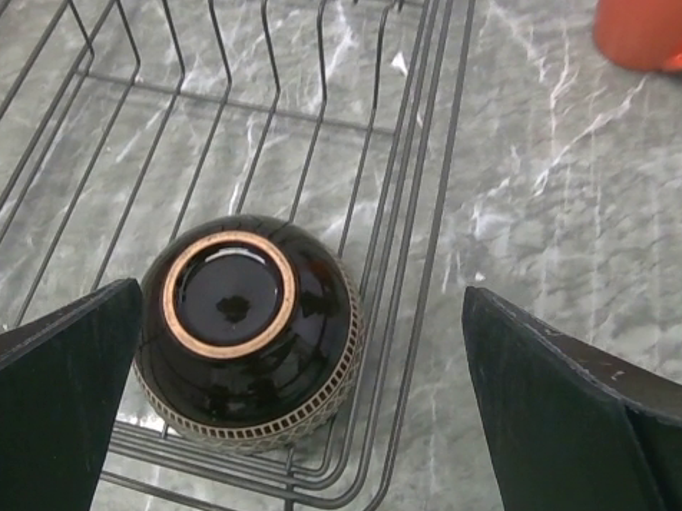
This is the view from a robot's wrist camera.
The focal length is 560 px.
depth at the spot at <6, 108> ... 33.5 cm.
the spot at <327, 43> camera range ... 38.5 cm.
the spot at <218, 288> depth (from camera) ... 22.5 cm.
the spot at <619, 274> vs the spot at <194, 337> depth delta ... 10.8 cm.
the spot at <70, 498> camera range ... 11.0 cm.
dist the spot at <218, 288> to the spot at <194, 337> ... 2.2 cm.
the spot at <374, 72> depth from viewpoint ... 37.6 cm.
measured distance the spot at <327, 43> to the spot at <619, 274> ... 23.9 cm.
